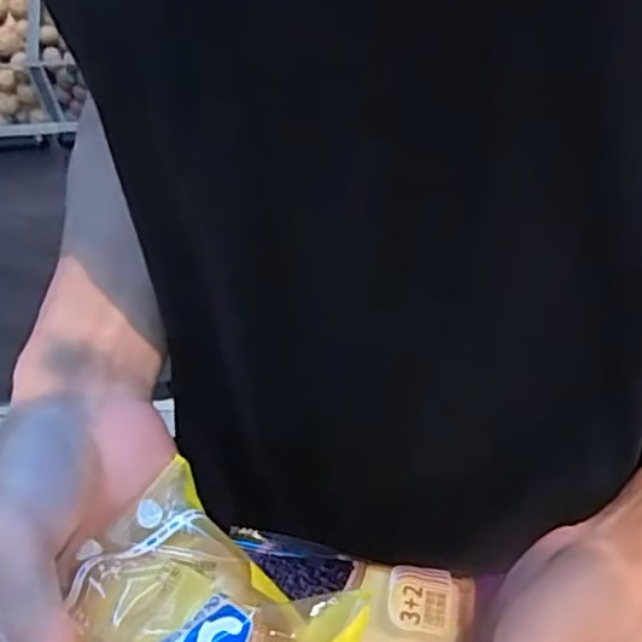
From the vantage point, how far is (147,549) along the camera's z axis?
26.6 centimetres

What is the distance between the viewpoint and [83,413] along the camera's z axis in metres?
0.290

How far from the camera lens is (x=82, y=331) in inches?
12.70

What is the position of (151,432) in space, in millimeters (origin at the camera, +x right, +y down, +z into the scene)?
(-72, 50, 304)

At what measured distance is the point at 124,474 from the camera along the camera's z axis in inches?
11.50

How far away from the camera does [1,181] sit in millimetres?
1021

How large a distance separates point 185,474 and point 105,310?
0.283ft

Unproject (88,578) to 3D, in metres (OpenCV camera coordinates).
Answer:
(-0.084, 0.095, 0.253)

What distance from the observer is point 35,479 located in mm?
261

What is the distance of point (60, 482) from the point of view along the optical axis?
0.874 ft

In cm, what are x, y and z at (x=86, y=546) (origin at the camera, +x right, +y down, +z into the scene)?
(-9.1, 8.9, 27.2)

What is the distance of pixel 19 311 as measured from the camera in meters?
1.168

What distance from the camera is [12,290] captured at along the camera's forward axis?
114.6 cm
